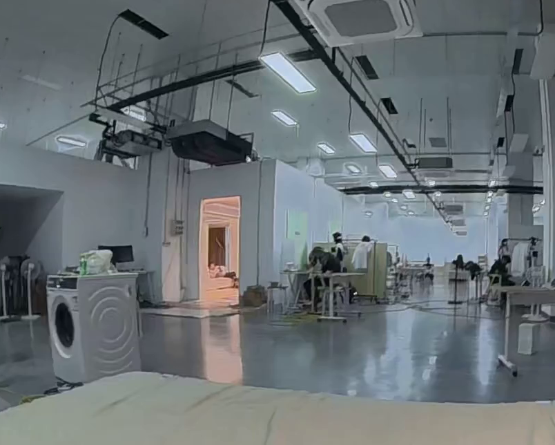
Q1. Can you tell how much farther the camera is from the spot at pixel 96,184 than from the spot at pixel 111,317?
A1. Measured from the camera, the spot at pixel 96,184 sits behind the spot at pixel 111,317 by 4.99 m.

Q2. How far off is the spot at pixel 425,209 from whoever took this picture?
A2. In this image, the depth of the spot at pixel 425,209 is roughly 7.59 m.

Q3. What is the distance between the camera and the spot at pixel 131,265?
A3. The camera is separated from the spot at pixel 131,265 by 8.22 m.

Q4. camera to the spot at pixel 492,235 distance pls
A4. The distance from the camera to the spot at pixel 492,235 is 6.90 m.

Q5. Tell me how far into the scene the spot at pixel 190,300 sits, measured from the camera.
A5. The distance from the camera to the spot at pixel 190,300 is 8.34 m.

